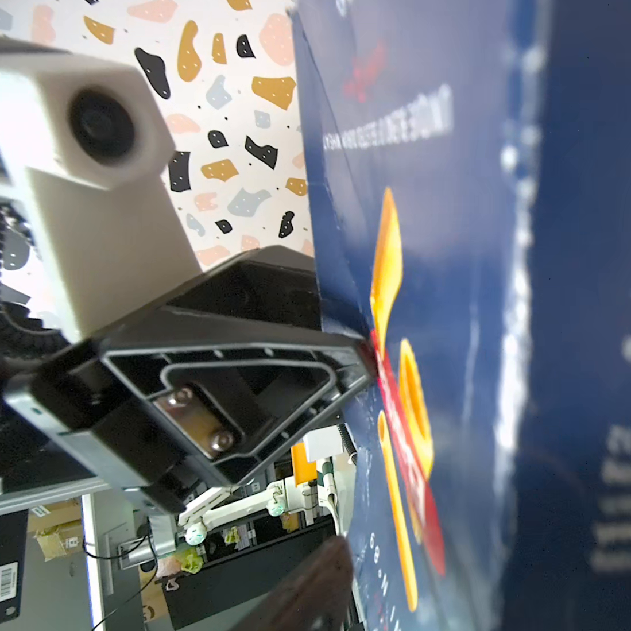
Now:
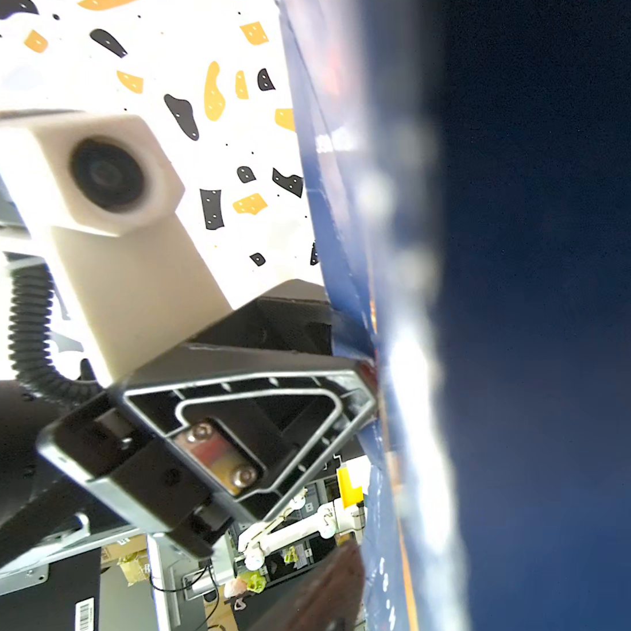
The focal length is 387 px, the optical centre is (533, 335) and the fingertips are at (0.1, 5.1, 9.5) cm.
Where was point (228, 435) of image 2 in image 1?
[209, 400]
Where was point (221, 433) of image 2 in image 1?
[201, 398]
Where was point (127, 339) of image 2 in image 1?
[98, 294]
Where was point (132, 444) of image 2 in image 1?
[103, 401]
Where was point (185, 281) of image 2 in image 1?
[161, 241]
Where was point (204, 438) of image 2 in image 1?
[184, 402]
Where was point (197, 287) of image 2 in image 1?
[172, 248]
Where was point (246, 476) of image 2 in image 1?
[223, 440]
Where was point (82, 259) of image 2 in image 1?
[65, 210]
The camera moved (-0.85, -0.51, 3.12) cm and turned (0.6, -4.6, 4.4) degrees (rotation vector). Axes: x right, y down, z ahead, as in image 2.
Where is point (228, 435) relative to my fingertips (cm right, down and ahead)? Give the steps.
In image 1: (209, 400)
Lens distortion: small
With the camera's turn undone = (209, 400) rotated by (-0.6, 4.6, -4.4) degrees = (264, 422)
Shift in x = 264 - 228 = 36 px
Pixels from centre = 264 - 533 = -269 px
Depth = (focal length × move right - pixels from centre × move ahead) / shift = (387 × (-0.85) - (-269) × 3.12) / 36 = (-328.95 - (-839.28)) / 36 = 510.33 / 36 = 14.2 cm
Right of the camera ≈ -11.2 cm
Down from the camera ≈ 3.4 cm
Offset = (right, down, depth) - fingertips = (-11.2, 3.4, 14.2) - (0.1, 5.1, 9.5) = (-11.3, -1.7, 4.7) cm
Is that point where the fingertips would close? no
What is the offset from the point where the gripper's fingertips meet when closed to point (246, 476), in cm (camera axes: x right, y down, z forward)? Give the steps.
In image 1: (223, 440)
Lens distortion: small
With the camera's turn undone = (223, 440) rotated by (-0.6, 4.6, -4.4) degrees = (279, 459)
Shift in x = 279 - 246 = 33 px
Pixels from centre = 279 - 533 = -254 px
Depth = (focal length × move right - pixels from centre × move ahead) / shift = (387 × (-0.85) - (-254) × 3.12) / 33 = (-328.95 - (-792.48)) / 33 = 463.53 / 33 = 14.0 cm
Right of the camera ≈ -10.4 cm
Down from the camera ≈ 4.8 cm
Offset = (right, down, depth) - fingertips = (-10.4, 4.8, 14.0) - (0.1, 5.1, 9.5) = (-10.5, -0.3, 4.5) cm
Is that point where the fingertips would close? no
